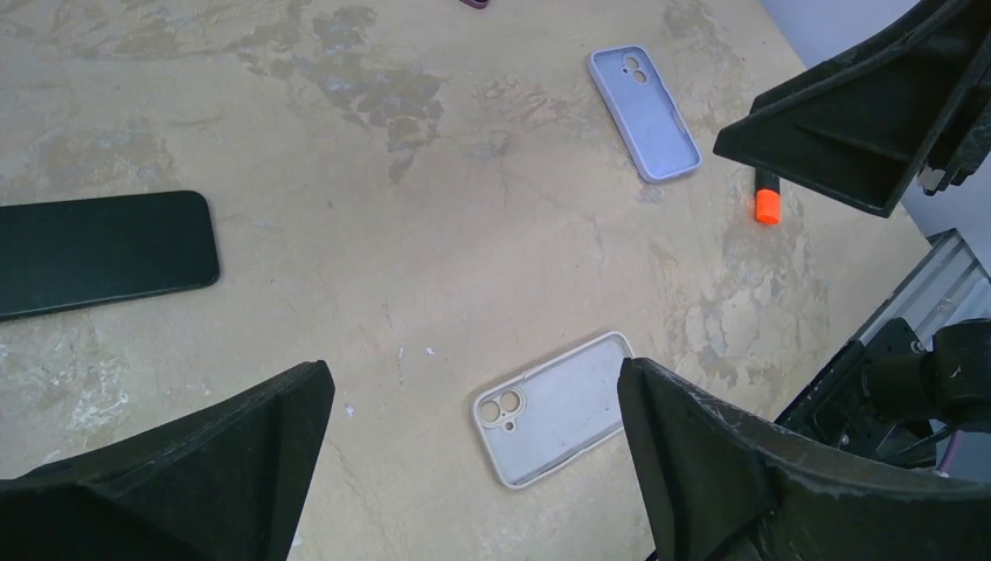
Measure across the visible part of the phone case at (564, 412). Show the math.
Real span ≈ 7.5 cm
Endpoints: (542, 365), (583, 451)
Apparent span = √((583 − 542)² + (451 − 365)²) = 95 px
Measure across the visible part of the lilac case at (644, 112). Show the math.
Real span ≈ 15.3 cm
Endpoints: (613, 49), (676, 176)
Apparent span = √((676 − 613)² + (176 − 49)²) = 142 px
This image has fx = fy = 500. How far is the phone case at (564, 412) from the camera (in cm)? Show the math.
Distance = focal length × real span ÷ apparent span = 500 × 7.5 ÷ 95 = 39.5 cm
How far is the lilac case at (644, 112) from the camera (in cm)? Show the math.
Distance = focal length × real span ÷ apparent span = 500 × 15.3 ÷ 142 = 53.9 cm
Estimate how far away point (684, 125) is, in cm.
52.8
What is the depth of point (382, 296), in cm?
38.0
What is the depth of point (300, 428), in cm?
12.4
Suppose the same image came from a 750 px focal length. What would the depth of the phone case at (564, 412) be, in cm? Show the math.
Distance = focal length × real span ÷ apparent span = 750 × 7.5 ÷ 95 = 59.2 cm
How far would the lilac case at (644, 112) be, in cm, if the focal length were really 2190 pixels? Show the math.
Distance = focal length × real span ÷ apparent span = 2190 × 15.3 ÷ 142 = 236.0 cm
